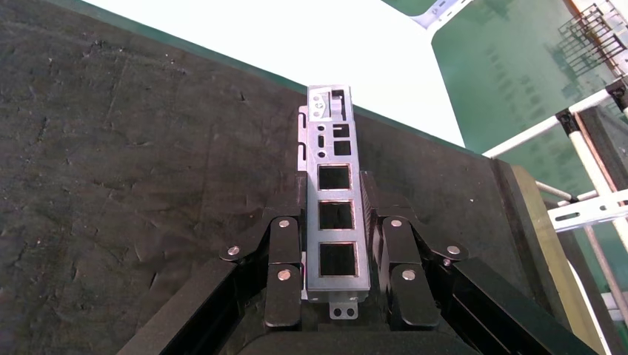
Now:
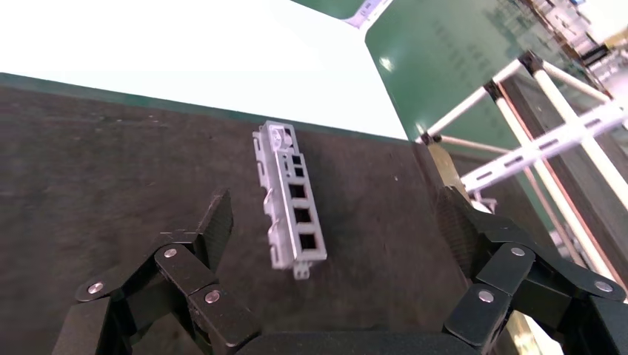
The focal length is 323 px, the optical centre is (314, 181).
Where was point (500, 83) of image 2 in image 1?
[577, 114]
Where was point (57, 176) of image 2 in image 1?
[0, 105]
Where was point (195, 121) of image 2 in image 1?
[226, 74]
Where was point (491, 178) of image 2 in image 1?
[577, 221]
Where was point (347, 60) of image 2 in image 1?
[409, 60]
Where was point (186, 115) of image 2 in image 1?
[215, 64]
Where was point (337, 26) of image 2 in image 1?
[402, 21]
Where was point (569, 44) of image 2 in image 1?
out of view
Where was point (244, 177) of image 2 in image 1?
[278, 160]
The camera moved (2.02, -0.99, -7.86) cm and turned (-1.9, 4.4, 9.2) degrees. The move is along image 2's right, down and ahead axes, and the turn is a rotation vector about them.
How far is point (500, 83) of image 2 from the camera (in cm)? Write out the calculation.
In image 1: (577, 114)
Lens distortion: small
Without the rotation = (577, 114) rotated by (1.9, -4.4, -9.2) degrees = (526, 69)
Parallax in x = 526 - 500 = 26 px
Pixels from centre = 526 - 314 = 212 px
Depth = (focal length * move right - pixels from centre * move ahead) / parallax = (323 * 2.02 - 212 * (-7.86)) / 26 = (652.46 - (-1666.32)) / 26 = 2318.78 / 26 = 89.2 cm
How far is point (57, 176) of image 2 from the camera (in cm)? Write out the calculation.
In image 1: (0, 105)
Lens distortion: small
Without the rotation = (0, 105) rotated by (1.9, -4.4, -9.2) degrees = (-65, 145)
Parallax in x = -65 - 57 = -122 px
Pixels from centre = -65 - 314 = -379 px
Depth = (focal length * move right - pixels from centre * move ahead) / parallax = (323 * 2.02 - (-379) * (-7.86)) / (-122) = (652.46 - 2978.94) / (-122) = -2326.48 / (-122) = 19.1 cm
